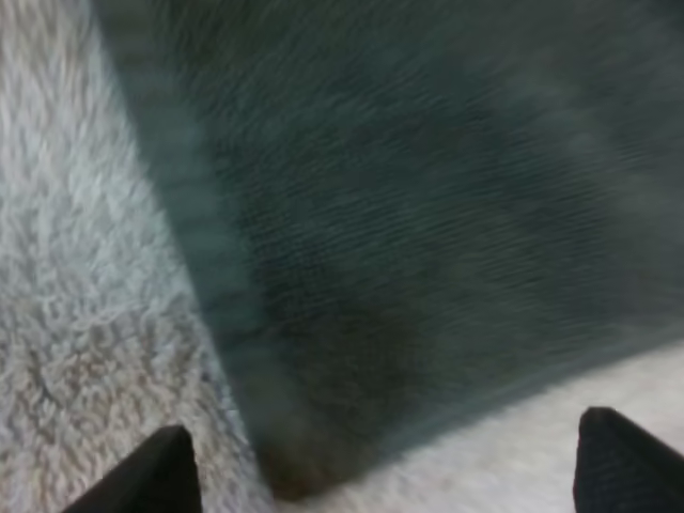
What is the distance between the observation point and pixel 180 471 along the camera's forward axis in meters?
0.09

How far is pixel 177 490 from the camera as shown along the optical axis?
87mm

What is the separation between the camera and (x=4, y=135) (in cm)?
15.7
